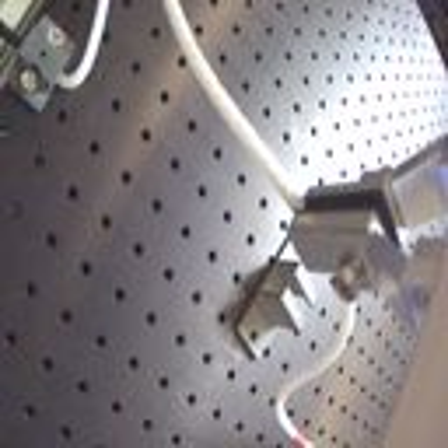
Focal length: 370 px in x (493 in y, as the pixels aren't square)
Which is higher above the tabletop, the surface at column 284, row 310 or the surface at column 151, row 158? It's the surface at column 284, row 310.
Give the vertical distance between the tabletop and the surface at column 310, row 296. It's 26 mm up.
